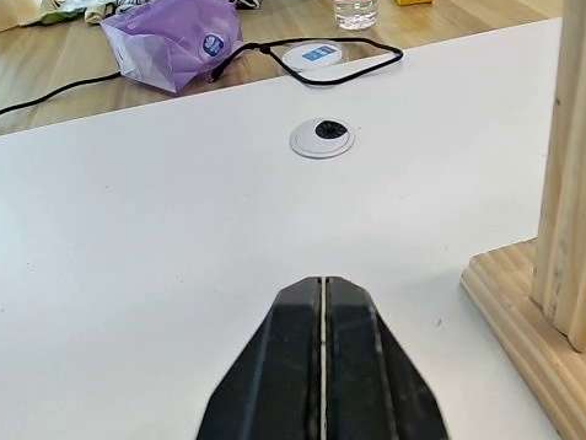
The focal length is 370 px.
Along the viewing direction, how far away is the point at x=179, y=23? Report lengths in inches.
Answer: 18.3 in
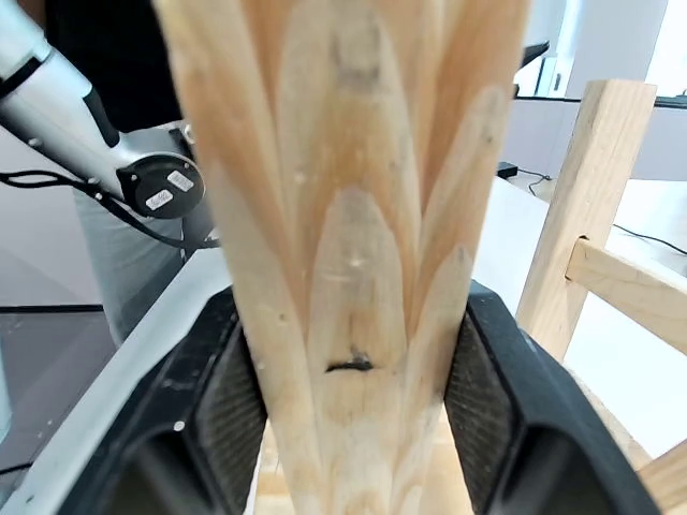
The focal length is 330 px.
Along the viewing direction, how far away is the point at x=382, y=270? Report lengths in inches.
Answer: 2.2 in
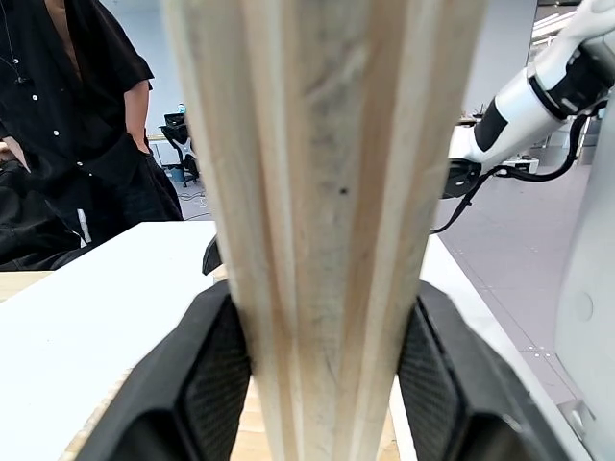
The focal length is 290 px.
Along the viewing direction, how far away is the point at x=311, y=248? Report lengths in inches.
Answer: 2.4 in
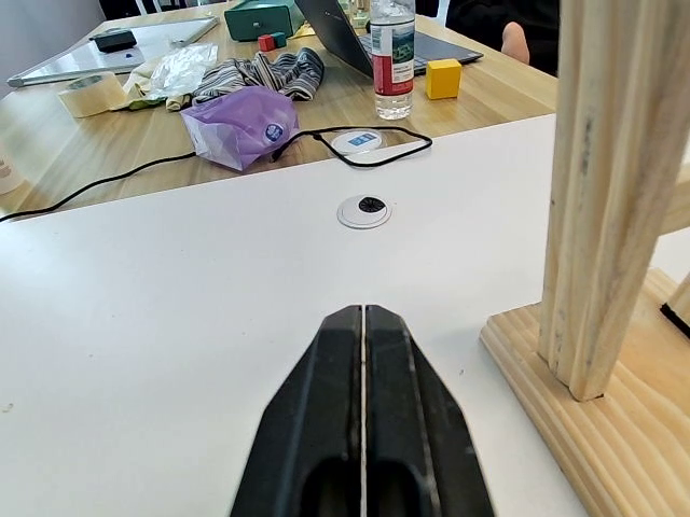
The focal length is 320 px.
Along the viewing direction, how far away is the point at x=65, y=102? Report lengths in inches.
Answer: 25.7 in
